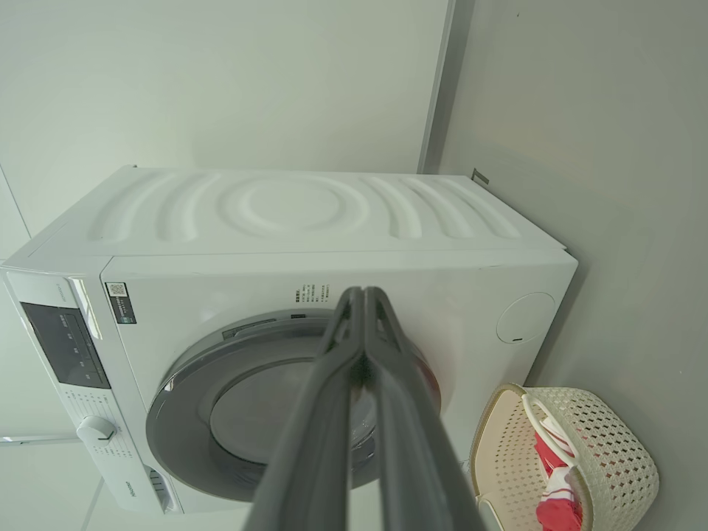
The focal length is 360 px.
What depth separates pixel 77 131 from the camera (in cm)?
85.5

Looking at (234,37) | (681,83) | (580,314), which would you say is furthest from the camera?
(234,37)

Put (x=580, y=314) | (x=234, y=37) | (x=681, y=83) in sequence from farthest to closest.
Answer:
(x=234, y=37) → (x=580, y=314) → (x=681, y=83)

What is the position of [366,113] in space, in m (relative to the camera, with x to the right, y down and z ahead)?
(0.029, -0.377, 0.941)

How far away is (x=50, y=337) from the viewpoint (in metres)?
0.481

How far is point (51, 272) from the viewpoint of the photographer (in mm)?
437

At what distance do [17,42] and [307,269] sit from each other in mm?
832

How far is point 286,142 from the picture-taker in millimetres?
949

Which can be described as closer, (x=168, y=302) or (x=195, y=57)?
(x=168, y=302)

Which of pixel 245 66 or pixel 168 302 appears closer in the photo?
pixel 168 302

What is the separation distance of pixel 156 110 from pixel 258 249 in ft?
1.907

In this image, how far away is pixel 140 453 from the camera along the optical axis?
1.940 feet

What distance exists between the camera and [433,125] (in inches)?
39.60

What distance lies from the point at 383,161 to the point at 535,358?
650 mm

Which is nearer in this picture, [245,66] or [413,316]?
[413,316]

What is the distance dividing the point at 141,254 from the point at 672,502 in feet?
2.400

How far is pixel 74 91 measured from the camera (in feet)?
2.668

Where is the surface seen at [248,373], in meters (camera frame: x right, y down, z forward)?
(-0.153, 0.156, 0.512)

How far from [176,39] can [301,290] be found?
2.221ft

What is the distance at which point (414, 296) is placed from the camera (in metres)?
0.492

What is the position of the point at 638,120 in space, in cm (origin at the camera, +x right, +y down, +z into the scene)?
(34.7, -17.7, 45.3)

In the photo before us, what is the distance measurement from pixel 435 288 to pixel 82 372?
0.520m

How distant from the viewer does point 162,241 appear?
514 mm
